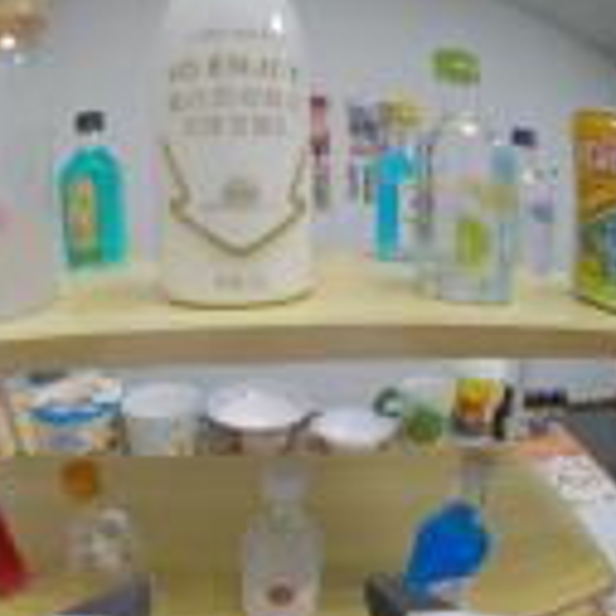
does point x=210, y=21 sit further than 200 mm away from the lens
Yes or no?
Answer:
No.
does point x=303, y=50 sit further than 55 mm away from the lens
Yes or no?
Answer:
Yes.
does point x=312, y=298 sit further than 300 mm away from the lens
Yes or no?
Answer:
No.
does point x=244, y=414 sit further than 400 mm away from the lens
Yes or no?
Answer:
Yes.
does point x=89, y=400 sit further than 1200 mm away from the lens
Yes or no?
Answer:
No.
